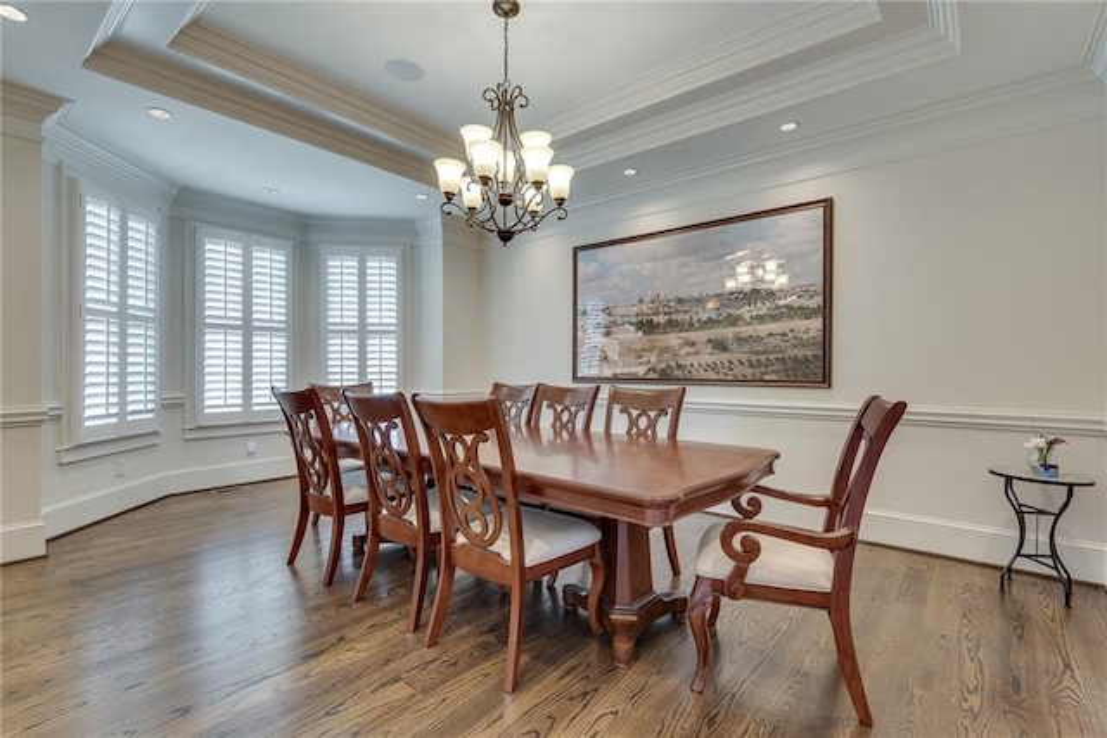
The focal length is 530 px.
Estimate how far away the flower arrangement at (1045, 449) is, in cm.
263.9
